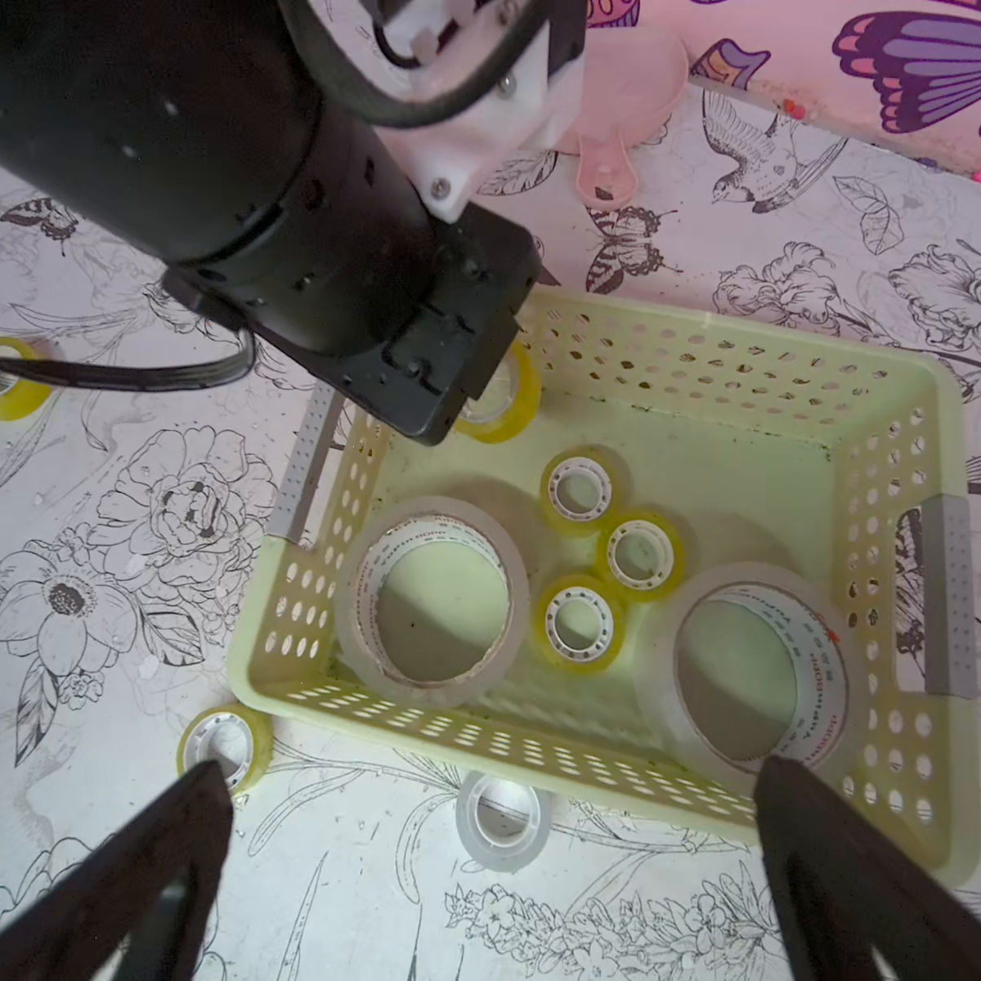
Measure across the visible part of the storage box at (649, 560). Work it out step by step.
Real size ~ 29.9 cm
Endpoints: (284, 483), (974, 629)
Size in the image = sqrt((974 - 284)**2 + (629 - 483)**2) = 705 px
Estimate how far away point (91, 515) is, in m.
0.341
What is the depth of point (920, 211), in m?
0.388
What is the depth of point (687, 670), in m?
0.300
